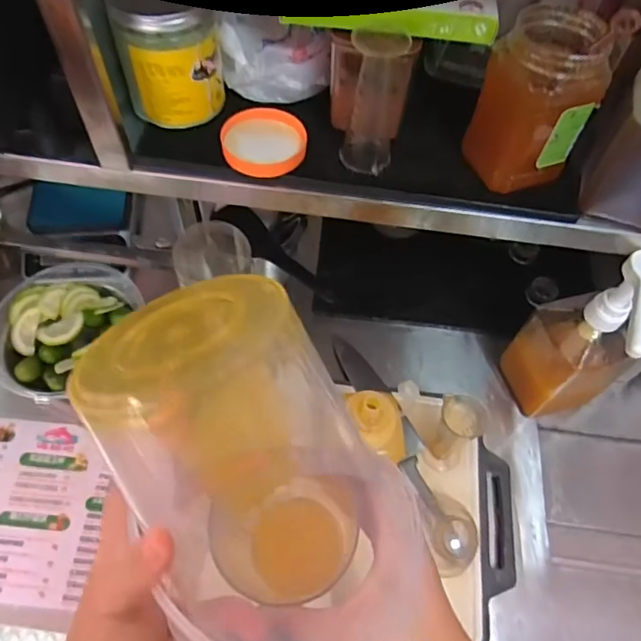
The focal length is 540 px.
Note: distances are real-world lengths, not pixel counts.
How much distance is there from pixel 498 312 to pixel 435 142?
37.2 centimetres

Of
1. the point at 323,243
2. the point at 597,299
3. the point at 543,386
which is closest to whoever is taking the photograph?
the point at 597,299

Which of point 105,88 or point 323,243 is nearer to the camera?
point 105,88

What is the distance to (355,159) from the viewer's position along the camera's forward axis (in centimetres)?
53.8

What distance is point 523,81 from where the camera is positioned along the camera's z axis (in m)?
0.452

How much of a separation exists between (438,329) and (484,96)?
14.88 inches

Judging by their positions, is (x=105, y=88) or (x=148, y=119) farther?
(x=148, y=119)

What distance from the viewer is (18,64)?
445 millimetres

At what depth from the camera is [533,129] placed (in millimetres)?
475

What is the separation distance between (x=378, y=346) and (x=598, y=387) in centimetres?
29.5

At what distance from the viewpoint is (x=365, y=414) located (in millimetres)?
537

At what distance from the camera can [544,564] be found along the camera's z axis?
0.646m

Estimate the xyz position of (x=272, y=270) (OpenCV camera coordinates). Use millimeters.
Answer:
(-71, -73, 790)

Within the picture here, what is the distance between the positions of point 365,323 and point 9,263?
0.542 meters

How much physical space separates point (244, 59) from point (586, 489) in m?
0.768

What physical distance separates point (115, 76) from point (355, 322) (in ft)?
1.468

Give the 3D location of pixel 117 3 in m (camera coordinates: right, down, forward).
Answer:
(-0.180, -0.281, 0.481)

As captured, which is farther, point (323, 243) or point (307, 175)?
point (323, 243)

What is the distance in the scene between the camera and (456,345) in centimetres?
80.4

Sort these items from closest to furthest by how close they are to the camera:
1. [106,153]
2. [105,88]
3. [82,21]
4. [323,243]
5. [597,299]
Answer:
[82,21]
[105,88]
[106,153]
[597,299]
[323,243]

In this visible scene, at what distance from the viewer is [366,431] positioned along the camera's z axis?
1.792ft

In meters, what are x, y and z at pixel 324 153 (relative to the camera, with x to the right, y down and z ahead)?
(0.004, -0.168, 0.545)

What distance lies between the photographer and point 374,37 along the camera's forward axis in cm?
45.9
